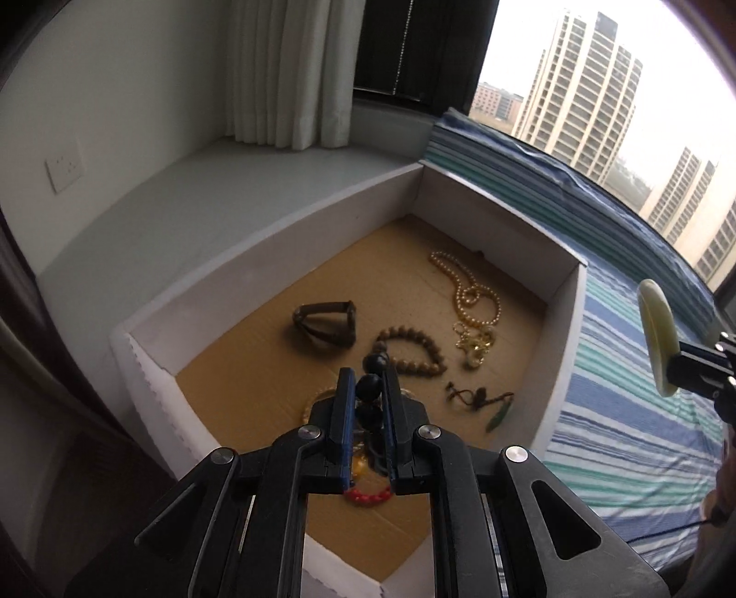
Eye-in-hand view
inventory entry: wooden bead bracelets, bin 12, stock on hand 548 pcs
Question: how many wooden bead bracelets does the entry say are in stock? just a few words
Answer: 548 pcs

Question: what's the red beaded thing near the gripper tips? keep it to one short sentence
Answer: it looks like a bracelet.

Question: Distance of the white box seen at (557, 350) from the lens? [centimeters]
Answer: About 24.0 centimetres.

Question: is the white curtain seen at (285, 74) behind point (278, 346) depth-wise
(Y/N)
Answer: Y.

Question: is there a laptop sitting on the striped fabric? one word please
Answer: no

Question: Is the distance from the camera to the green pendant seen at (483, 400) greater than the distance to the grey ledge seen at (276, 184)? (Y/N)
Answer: N.

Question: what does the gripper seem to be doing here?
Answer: picking up beaded jewelry

